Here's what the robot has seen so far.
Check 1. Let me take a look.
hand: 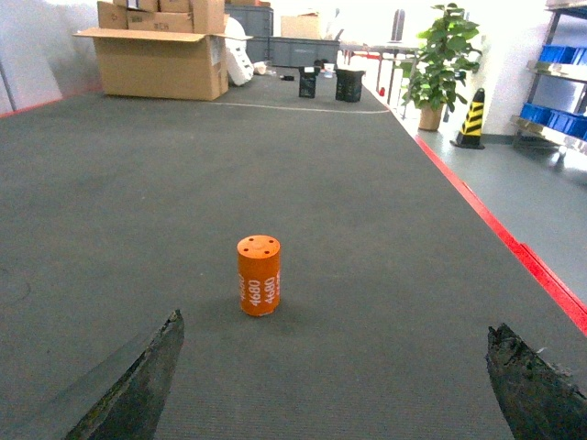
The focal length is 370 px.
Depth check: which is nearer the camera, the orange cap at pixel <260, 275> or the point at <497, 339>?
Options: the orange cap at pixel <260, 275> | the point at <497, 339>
the point at <497, 339>

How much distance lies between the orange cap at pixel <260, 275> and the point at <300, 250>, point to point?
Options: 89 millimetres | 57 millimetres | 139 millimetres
139 millimetres

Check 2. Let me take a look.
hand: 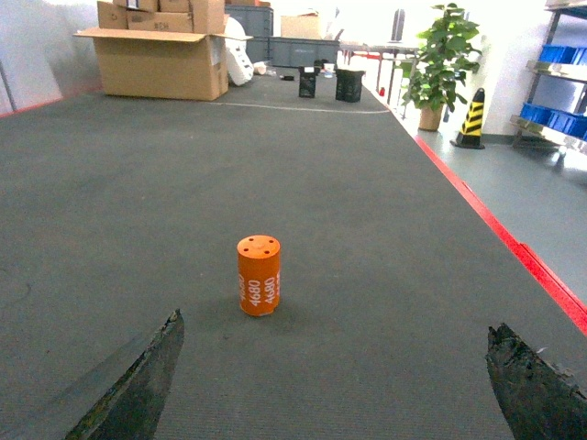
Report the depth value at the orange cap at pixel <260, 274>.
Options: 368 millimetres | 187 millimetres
368 millimetres

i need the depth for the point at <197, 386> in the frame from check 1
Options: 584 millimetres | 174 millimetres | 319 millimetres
319 millimetres

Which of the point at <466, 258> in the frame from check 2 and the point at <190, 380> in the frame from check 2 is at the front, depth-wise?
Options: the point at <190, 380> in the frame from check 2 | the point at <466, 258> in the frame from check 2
the point at <190, 380> in the frame from check 2

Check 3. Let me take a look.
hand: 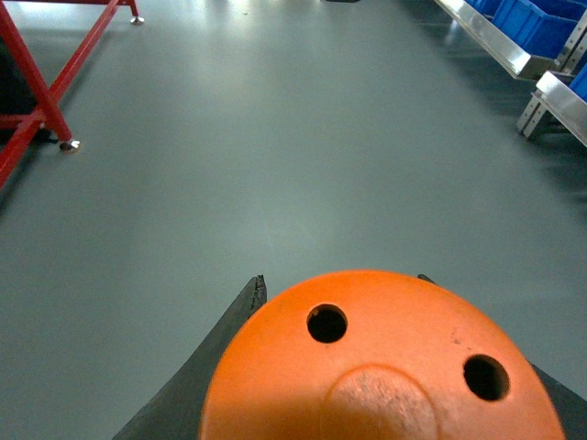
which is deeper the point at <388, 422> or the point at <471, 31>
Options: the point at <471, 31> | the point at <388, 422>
the point at <471, 31>

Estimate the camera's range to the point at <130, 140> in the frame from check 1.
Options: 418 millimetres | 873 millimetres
873 millimetres

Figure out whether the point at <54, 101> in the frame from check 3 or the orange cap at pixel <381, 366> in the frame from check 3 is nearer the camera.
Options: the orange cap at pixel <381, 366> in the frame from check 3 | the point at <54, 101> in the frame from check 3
the orange cap at pixel <381, 366> in the frame from check 3

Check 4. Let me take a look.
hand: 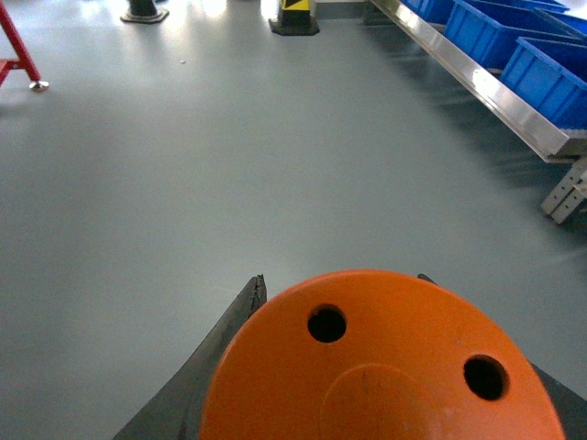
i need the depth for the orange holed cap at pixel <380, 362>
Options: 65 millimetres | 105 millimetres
65 millimetres

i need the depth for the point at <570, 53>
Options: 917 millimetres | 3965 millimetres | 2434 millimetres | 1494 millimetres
1494 millimetres

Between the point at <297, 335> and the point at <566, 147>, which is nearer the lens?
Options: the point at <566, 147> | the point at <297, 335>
the point at <297, 335>

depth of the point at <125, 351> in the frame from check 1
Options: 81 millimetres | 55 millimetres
81 millimetres

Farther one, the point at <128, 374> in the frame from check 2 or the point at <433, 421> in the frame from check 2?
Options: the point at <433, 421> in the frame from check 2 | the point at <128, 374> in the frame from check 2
the point at <433, 421> in the frame from check 2

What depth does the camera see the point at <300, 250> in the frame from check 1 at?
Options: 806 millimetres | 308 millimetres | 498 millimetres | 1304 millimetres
498 millimetres

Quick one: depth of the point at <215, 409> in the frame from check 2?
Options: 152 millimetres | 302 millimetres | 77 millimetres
302 millimetres

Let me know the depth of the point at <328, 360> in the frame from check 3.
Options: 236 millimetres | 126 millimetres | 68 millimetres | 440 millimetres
68 millimetres

